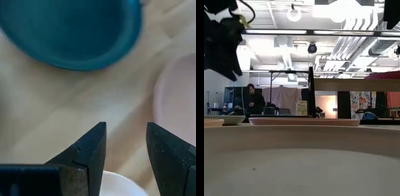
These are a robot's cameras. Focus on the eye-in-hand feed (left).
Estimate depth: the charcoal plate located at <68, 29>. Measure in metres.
0.242 m
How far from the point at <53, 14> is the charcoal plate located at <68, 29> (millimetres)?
28 mm
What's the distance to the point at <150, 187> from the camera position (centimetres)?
23.2 cm
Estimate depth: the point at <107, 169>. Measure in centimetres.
22.3 cm
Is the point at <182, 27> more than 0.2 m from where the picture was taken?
yes
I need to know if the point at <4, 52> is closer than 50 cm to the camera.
yes
